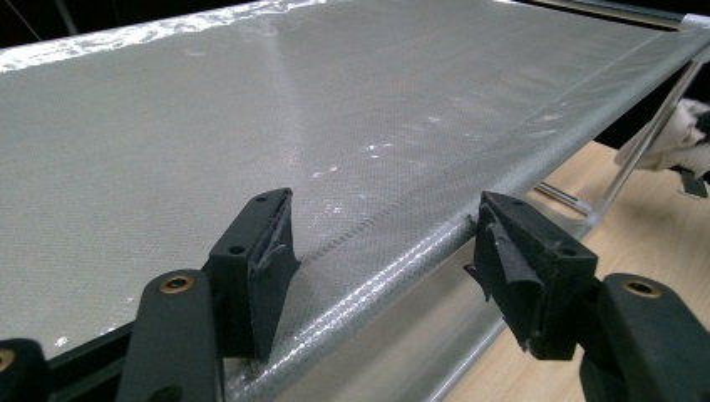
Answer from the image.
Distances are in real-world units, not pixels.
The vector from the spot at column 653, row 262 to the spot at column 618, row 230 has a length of 4.3 cm.
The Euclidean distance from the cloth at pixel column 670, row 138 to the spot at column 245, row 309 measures 39.0 cm.
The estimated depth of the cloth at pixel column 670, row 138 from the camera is 31.4 cm.
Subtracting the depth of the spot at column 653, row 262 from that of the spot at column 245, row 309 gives -26.3 cm.
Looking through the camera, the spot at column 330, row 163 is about 20.2 cm away.
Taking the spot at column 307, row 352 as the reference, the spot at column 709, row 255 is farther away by 26.0 cm.
